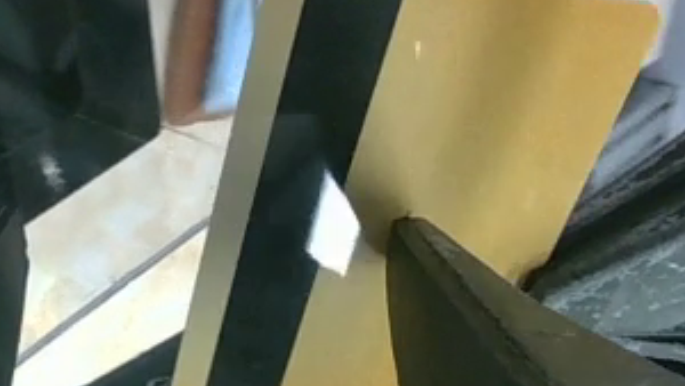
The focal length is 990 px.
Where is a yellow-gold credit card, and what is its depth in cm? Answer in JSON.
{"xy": [434, 81], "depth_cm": 13.6}
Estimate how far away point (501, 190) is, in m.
0.146
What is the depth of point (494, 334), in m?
0.095
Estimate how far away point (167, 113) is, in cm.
30.1
